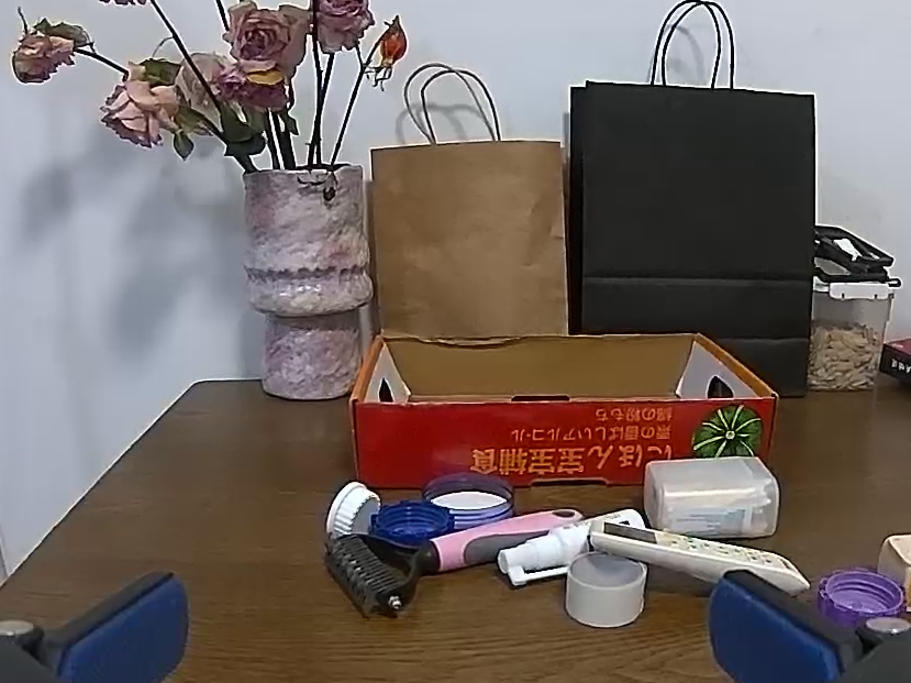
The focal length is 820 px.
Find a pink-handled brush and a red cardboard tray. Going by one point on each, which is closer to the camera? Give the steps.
Pink-handled brush: pixel (445, 552), depth ≈ 49.9 cm
Red cardboard tray: pixel (563, 428), depth ≈ 61.6 cm
Compare the depths: 49.9 < 61.6
Closer: pink-handled brush
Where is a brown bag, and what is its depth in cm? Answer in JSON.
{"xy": [469, 235], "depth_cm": 86.9}
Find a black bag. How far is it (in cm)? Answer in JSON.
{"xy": [692, 213], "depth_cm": 81.6}
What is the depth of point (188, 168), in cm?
91.6
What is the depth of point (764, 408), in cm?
61.2
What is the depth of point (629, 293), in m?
0.83
